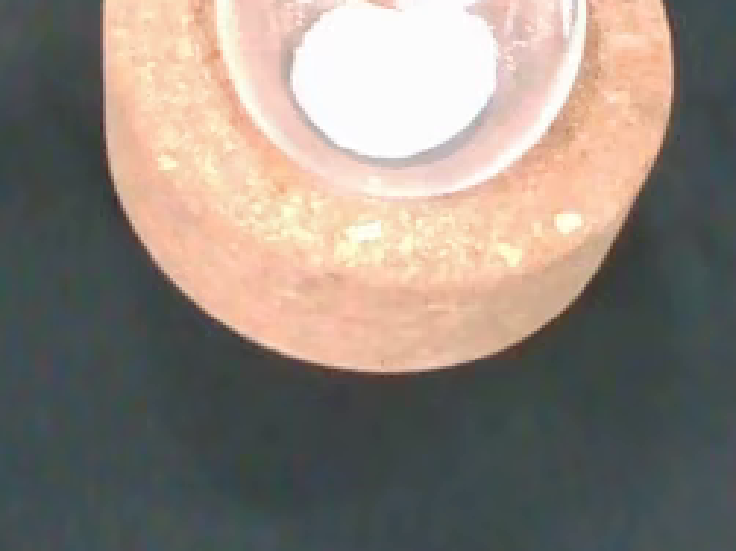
Do you know how wide the little white powder near x=397, y=83 is? Roughly is fine.
=> 1 inch
